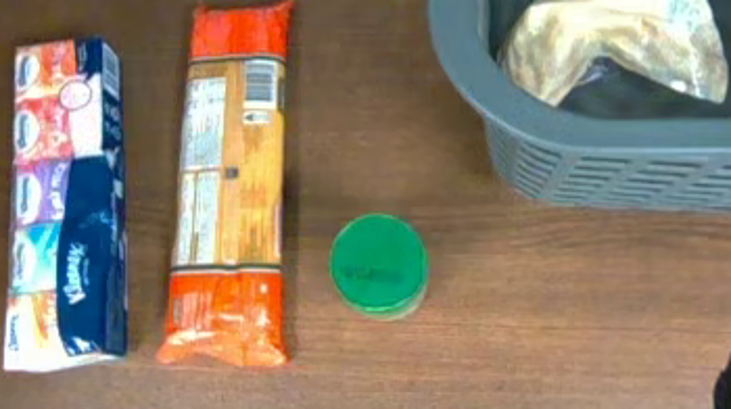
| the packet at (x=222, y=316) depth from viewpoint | 507 mm |
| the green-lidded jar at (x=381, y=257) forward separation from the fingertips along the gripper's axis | 305 mm |
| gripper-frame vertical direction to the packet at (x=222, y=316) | down |
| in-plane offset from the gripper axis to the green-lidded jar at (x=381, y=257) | 4 mm to the right, then 198 mm down |
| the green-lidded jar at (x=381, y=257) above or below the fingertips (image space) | above |
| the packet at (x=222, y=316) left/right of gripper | left |
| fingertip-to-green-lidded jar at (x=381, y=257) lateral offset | 4 mm to the right |
